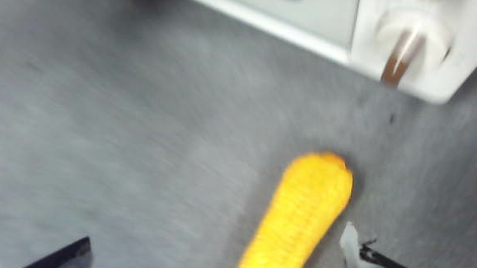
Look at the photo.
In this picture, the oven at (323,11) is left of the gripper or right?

right

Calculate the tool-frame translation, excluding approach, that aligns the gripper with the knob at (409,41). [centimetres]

right: 8.8 cm, up: 6.8 cm

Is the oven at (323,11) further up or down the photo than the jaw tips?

up

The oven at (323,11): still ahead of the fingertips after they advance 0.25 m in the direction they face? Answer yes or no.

no

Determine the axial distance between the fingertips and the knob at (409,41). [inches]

2.7 in

